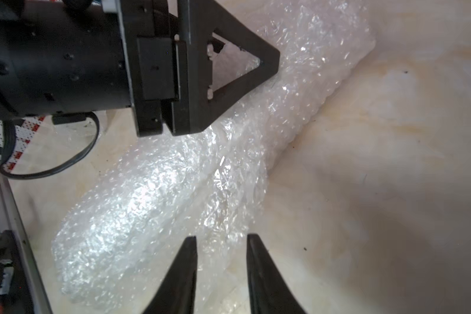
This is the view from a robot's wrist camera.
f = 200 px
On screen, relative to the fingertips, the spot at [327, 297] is lower.
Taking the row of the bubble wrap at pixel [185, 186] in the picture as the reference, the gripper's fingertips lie below it.
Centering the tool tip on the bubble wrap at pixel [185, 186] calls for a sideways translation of 26 mm to the left.
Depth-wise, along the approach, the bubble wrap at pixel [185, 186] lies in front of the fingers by 54 mm.
